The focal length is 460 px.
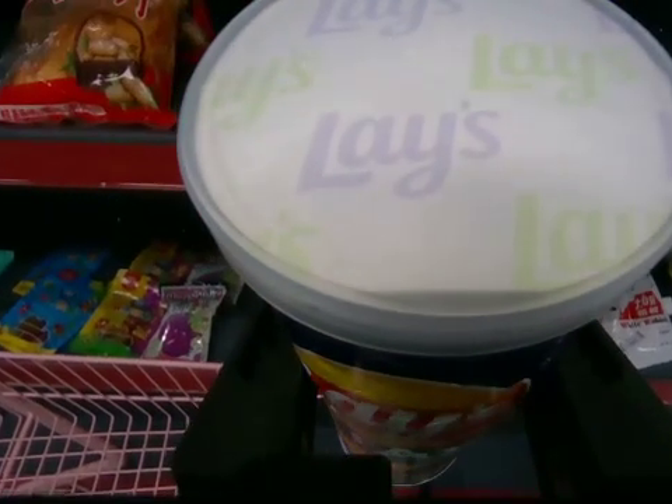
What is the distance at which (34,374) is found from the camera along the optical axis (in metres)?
0.523

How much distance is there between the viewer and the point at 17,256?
2.982ft

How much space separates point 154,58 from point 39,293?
0.561 meters

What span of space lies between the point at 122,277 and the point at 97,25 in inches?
19.60

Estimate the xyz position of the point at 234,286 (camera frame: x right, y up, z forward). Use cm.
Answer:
(-17.2, -6.2, 81.4)

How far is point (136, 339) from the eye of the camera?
29.78 inches

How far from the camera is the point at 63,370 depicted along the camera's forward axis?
504 millimetres

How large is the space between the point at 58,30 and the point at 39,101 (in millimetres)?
69

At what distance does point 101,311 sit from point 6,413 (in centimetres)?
19.3

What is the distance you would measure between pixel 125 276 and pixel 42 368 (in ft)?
1.151

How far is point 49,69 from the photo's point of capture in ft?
1.456

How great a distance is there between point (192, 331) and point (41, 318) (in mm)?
260

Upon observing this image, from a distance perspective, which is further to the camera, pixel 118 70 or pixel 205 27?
pixel 205 27

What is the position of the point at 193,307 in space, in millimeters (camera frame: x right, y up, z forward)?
(-229, -93, 773)

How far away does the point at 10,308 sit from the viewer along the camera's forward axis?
83.9 cm

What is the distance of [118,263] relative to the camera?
882mm

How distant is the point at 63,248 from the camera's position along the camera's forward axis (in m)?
0.901

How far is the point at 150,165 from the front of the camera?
424 mm

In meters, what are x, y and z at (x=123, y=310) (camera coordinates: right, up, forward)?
(-0.350, -0.099, 0.794)
